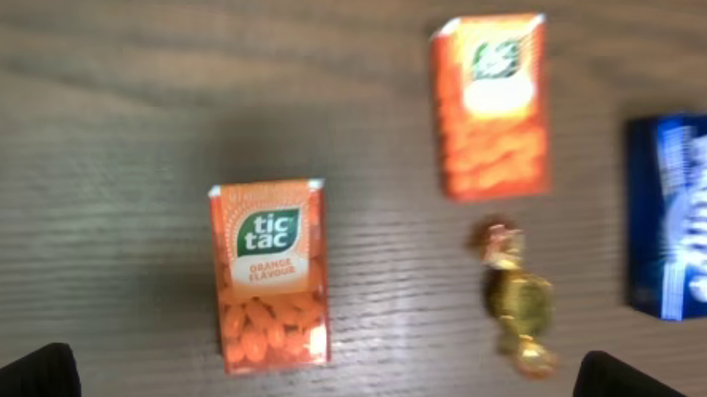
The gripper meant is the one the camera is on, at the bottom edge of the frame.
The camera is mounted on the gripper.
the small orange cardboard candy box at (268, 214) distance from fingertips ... 8.0 centimeters.
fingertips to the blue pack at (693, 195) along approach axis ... 10.5 centimeters.
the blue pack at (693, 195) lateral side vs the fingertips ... Right.
